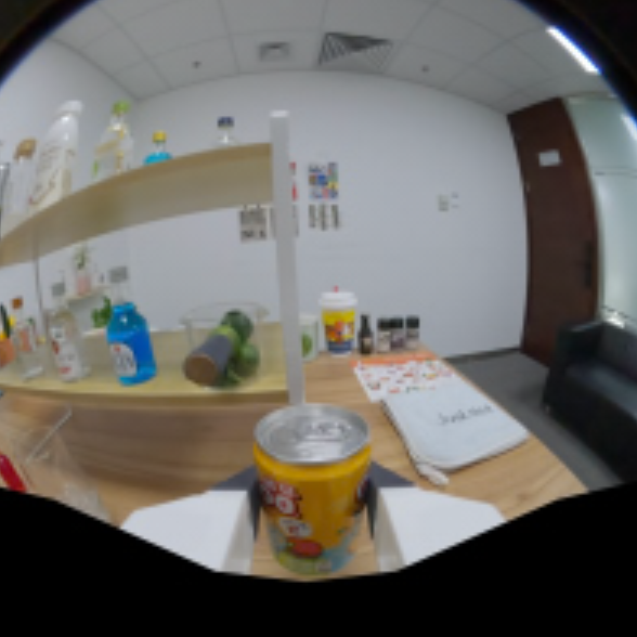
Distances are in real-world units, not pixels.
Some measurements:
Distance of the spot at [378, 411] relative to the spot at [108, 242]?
1982 millimeters.
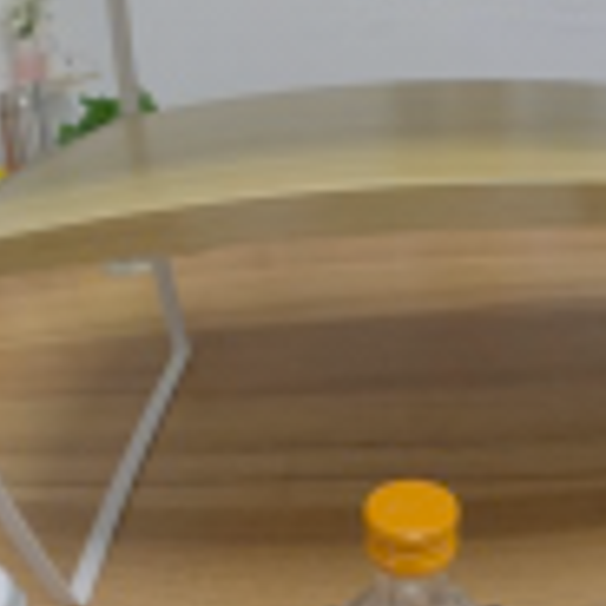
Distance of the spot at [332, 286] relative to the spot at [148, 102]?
1036 millimeters.
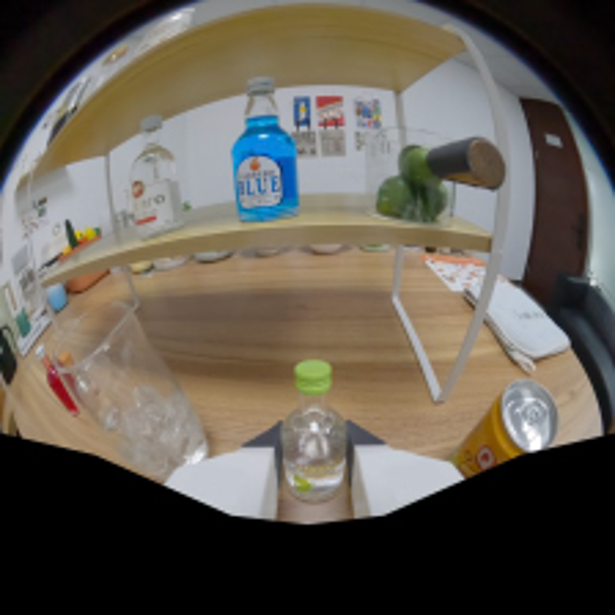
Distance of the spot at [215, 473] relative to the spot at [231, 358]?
206 millimeters.
